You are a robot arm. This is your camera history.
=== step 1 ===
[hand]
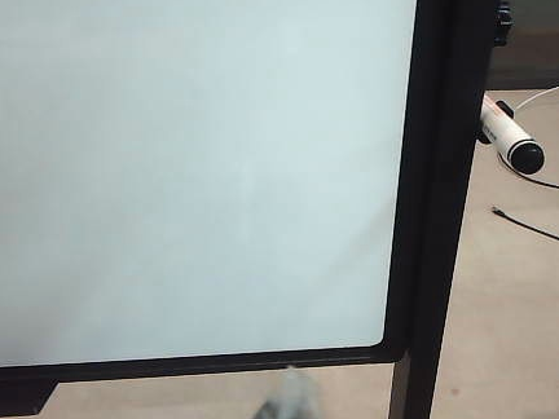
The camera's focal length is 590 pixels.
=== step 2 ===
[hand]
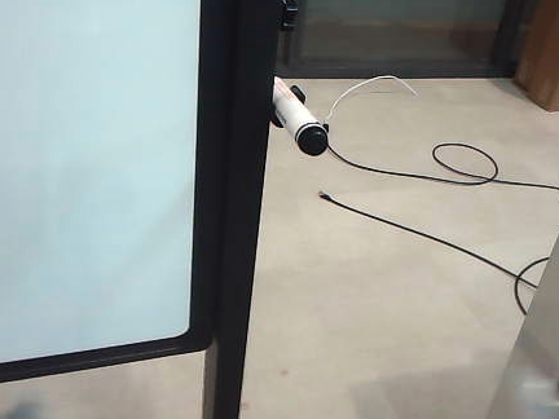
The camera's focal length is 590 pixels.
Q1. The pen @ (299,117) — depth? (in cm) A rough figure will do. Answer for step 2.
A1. It's roughly 29 cm from the lens.

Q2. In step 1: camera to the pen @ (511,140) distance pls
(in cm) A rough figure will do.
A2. Approximately 26 cm.

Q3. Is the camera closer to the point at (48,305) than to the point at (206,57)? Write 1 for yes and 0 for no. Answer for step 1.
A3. 0

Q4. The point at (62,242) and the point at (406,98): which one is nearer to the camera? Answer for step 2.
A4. It looks like the point at (62,242) is nearer.

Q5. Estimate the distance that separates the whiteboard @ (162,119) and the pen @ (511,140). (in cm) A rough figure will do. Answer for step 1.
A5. approx 17 cm

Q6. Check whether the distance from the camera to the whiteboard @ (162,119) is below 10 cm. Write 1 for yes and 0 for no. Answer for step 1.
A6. 0

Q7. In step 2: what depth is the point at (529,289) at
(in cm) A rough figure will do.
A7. The depth is 149 cm.

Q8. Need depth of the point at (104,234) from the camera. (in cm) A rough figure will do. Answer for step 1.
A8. The camera is 34 cm from the point at (104,234).

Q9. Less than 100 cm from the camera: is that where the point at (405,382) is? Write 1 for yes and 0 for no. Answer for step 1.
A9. 1

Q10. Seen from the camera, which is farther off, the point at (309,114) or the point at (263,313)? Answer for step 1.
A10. The point at (263,313) is the farther one.

